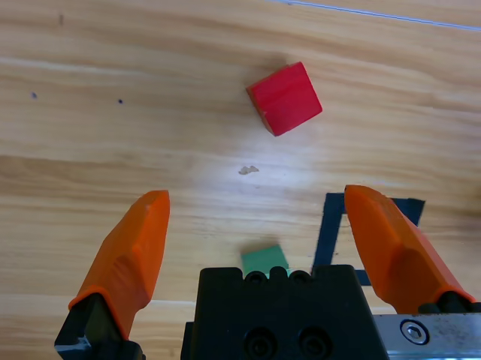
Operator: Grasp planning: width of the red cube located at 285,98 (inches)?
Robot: approx. 1.7 inches
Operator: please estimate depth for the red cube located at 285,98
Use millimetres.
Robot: approx. 211 millimetres
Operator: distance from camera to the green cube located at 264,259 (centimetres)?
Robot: approx. 28.1 centimetres
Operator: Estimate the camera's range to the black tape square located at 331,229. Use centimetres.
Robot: approx. 29.2 centimetres
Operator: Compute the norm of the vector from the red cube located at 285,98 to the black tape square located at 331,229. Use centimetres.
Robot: approx. 14.5 centimetres
